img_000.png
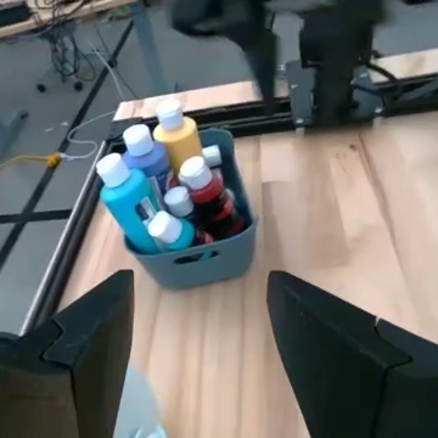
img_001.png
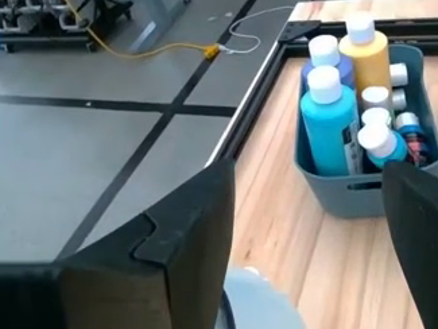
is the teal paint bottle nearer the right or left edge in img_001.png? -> right
